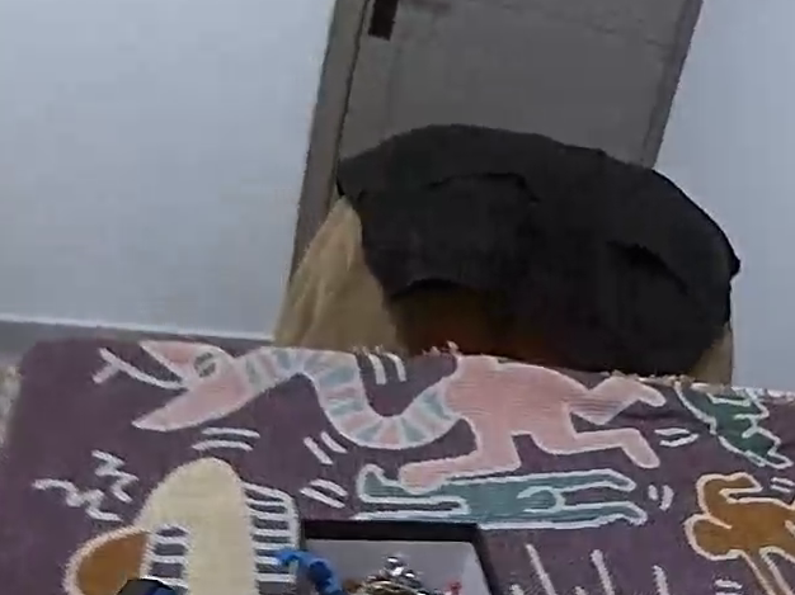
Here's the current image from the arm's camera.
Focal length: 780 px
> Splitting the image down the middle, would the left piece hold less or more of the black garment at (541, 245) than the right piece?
Less
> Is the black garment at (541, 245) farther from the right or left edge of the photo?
Left
